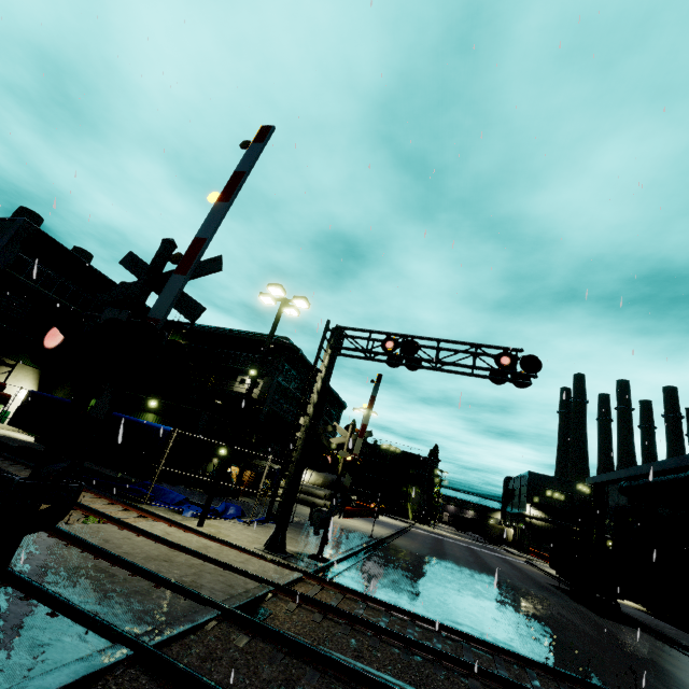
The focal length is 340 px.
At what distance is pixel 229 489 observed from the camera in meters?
24.2

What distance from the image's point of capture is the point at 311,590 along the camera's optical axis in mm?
9508

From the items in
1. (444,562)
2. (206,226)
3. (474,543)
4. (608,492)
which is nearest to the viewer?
(206,226)

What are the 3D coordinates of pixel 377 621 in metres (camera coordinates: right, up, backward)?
(0.83, -7.00, -8.70)

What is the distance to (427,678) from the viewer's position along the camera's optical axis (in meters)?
6.59

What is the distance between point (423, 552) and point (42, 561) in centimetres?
2523

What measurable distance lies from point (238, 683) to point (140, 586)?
3.02 m

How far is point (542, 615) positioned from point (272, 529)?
12837 millimetres

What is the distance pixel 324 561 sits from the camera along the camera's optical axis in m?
12.4

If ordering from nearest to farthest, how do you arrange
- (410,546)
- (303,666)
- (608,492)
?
(303,666)
(410,546)
(608,492)

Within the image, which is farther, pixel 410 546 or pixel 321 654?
pixel 410 546

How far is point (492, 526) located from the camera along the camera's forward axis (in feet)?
220

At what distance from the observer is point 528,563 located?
43.6 metres

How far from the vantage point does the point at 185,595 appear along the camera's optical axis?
664cm

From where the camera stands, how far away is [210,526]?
43.1ft

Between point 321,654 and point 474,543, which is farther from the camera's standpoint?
point 474,543

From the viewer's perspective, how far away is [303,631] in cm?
718

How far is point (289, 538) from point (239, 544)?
393cm

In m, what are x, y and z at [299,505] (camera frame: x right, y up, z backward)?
(-4.41, -15.90, -34.03)

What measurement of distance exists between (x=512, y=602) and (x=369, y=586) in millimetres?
9298

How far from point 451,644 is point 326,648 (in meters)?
3.80

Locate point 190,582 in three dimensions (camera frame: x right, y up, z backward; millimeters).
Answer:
(-3305, -5102, -7371)

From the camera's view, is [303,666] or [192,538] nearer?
[303,666]
